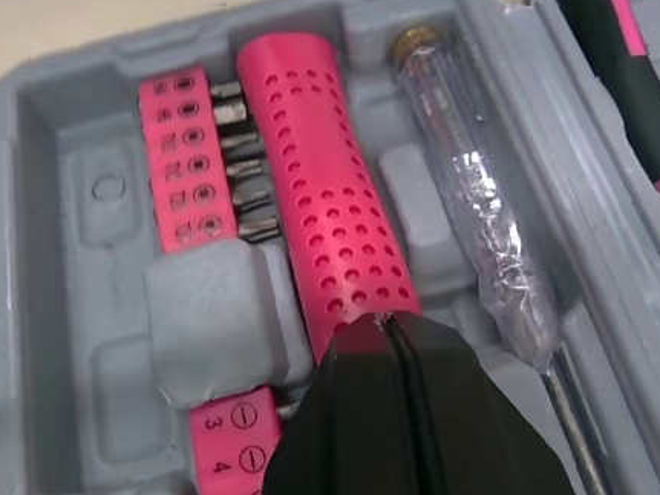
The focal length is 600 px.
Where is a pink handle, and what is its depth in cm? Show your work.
Pixel: (346, 259)
Edge pixels: (279, 201), (369, 177)
Apparent size = √((369 − 279)² + (201 − 177)²) = 93 px
Real size ≈ 1.8 cm
Depth = focal length × real size / apparent size = 600 × 1.8 / 93 = 11.6 cm
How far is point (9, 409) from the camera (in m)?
0.098
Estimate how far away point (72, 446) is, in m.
0.105
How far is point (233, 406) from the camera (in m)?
0.103
